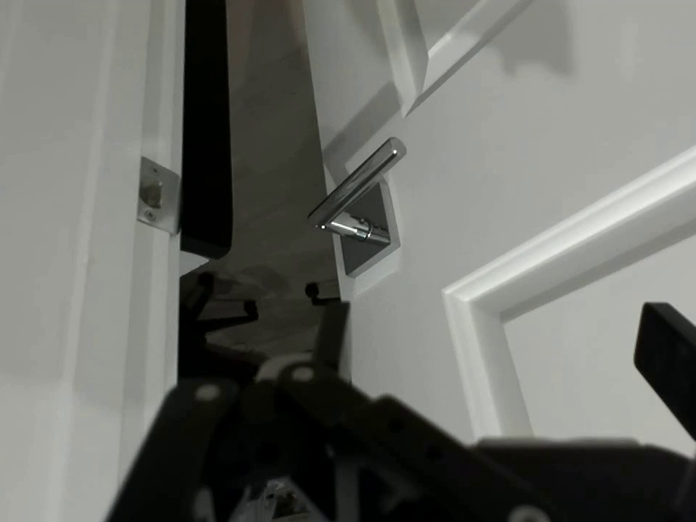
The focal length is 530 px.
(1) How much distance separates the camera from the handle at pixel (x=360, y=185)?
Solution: 0.431 meters.
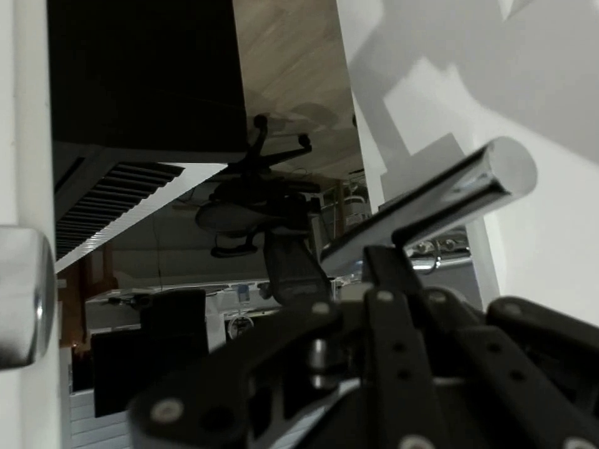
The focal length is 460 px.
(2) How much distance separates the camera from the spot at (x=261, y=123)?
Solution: 2.942 meters.
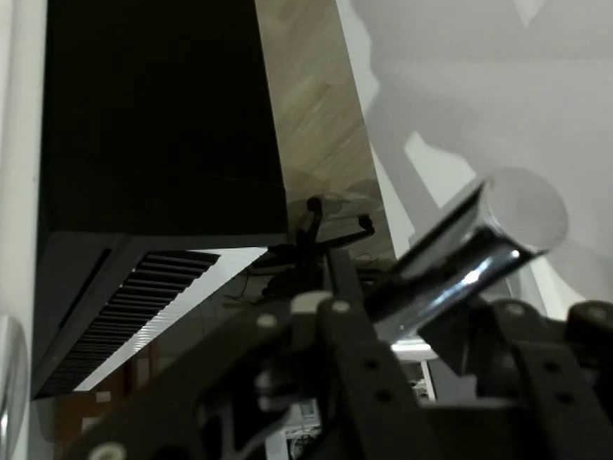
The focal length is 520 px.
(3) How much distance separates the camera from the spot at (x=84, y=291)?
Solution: 0.716 meters.
